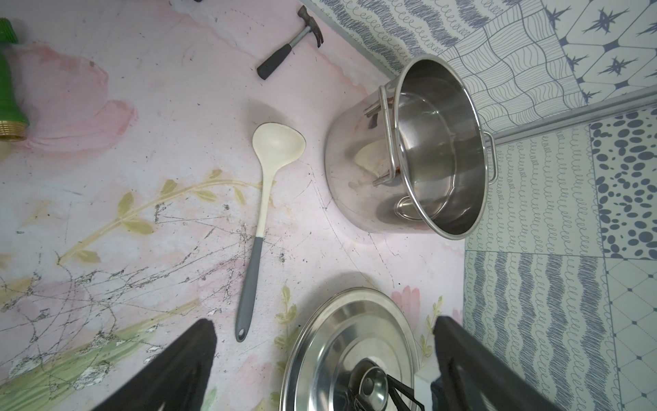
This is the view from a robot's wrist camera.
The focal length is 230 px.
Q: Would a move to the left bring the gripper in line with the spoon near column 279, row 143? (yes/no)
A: yes
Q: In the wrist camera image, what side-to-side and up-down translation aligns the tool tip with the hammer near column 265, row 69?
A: 93 millimeters left, 96 millimeters up
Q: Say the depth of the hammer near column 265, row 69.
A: 365 millimeters
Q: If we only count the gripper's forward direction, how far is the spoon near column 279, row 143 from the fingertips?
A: 285 millimeters
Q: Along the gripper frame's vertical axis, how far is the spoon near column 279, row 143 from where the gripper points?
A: 2 millimeters up
